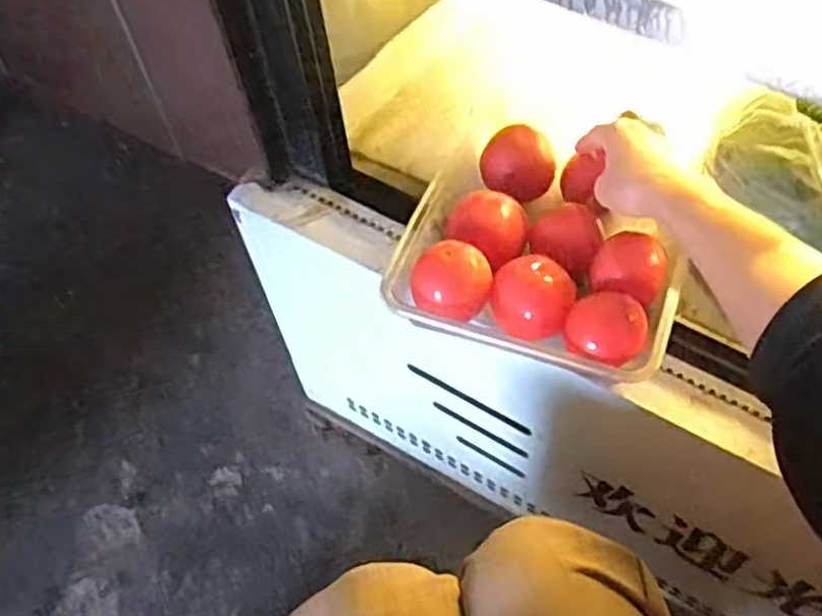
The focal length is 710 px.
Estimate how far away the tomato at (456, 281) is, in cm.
59.5
